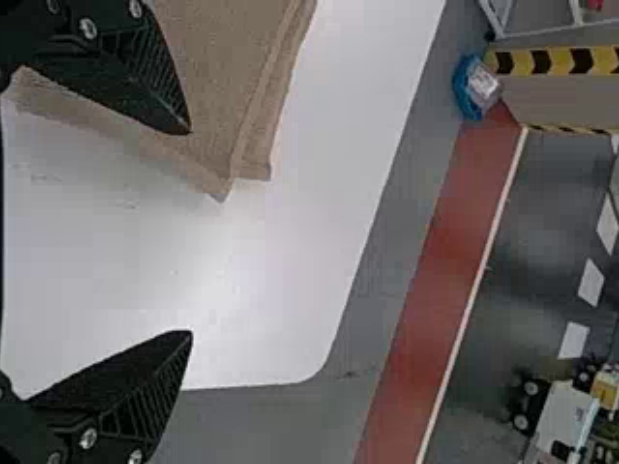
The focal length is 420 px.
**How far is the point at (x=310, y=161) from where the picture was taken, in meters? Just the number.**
0.41

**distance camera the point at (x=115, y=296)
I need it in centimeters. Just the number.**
31

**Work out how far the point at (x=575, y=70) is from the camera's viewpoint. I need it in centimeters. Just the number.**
186

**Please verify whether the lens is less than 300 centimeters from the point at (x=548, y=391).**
no

